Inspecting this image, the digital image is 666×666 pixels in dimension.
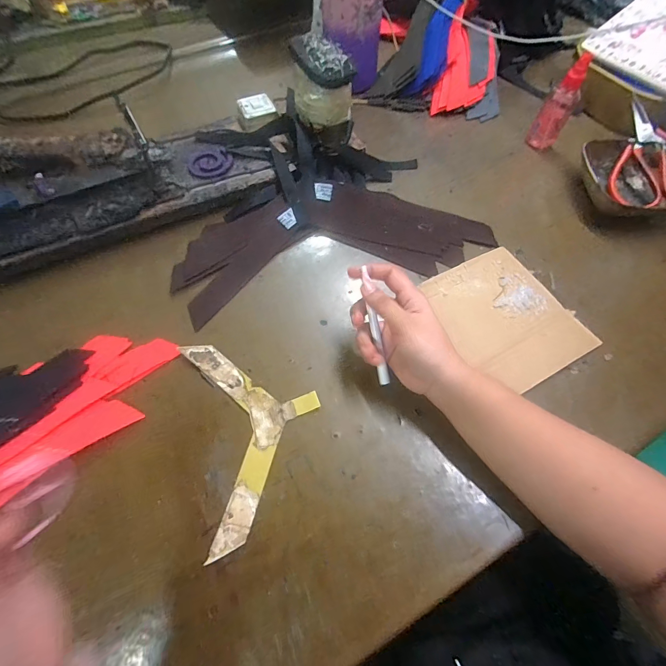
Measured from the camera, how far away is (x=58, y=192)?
40.8cm

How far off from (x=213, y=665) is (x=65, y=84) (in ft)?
2.855

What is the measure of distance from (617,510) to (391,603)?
18.3cm

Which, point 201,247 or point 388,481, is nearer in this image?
point 388,481

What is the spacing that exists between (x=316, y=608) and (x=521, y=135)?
0.683 m

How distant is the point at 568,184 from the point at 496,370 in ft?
1.102

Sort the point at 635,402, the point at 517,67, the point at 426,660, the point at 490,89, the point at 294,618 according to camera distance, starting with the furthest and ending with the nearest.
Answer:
the point at 517,67, the point at 490,89, the point at 635,402, the point at 426,660, the point at 294,618

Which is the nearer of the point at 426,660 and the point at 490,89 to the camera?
the point at 426,660

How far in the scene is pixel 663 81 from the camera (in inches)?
19.72

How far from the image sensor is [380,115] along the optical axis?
22.47 inches

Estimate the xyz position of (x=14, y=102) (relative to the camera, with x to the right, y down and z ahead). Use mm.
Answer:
(-543, -392, 589)

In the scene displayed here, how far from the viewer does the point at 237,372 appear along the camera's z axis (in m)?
0.365

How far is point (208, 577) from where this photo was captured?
28.5 cm

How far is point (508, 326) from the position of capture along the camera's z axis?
391mm

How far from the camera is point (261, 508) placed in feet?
1.010

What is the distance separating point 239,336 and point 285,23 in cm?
60.1

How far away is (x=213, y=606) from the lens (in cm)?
27.8

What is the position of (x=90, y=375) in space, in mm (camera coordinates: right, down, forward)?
(-247, 43, 354)

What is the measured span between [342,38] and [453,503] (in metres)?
0.647

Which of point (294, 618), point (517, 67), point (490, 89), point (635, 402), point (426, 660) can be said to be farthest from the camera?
point (517, 67)

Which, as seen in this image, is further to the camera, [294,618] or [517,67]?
[517,67]

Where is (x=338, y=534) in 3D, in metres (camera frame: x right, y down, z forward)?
(0.004, 0.175, 0.301)

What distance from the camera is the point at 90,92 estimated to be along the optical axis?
2.001 feet
